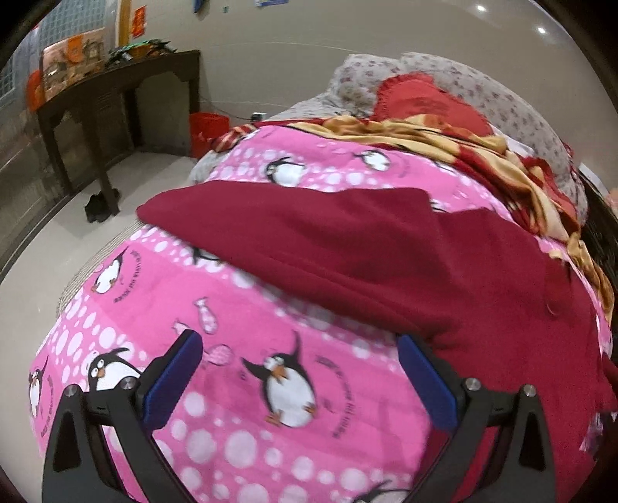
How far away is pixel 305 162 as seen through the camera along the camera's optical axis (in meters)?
0.28

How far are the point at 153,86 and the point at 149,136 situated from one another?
0.47m

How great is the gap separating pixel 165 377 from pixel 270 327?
3.43 inches

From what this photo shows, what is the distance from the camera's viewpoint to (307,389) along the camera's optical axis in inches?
5.31

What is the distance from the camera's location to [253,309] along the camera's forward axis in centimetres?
15.6

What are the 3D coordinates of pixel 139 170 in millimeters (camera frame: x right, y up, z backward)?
(-1158, 683, -1341)

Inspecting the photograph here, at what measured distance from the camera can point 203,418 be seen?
0.11 metres

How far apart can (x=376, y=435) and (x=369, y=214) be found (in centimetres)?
16.8

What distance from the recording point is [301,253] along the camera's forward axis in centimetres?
17.6

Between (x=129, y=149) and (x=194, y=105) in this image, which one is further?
(x=129, y=149)

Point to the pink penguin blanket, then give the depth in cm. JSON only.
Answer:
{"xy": [240, 425], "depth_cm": 11.4}

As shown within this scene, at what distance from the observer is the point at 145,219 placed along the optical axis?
0.769ft

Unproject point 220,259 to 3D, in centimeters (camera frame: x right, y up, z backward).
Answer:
(-5.9, 0.4, -17.3)

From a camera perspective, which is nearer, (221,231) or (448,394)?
(448,394)

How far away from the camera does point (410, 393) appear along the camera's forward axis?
141mm

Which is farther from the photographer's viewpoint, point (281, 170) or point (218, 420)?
point (281, 170)

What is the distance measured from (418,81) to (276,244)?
2.715ft

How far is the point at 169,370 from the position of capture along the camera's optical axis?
0.07 m

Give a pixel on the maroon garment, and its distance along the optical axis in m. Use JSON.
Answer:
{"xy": [386, 263], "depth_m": 0.174}
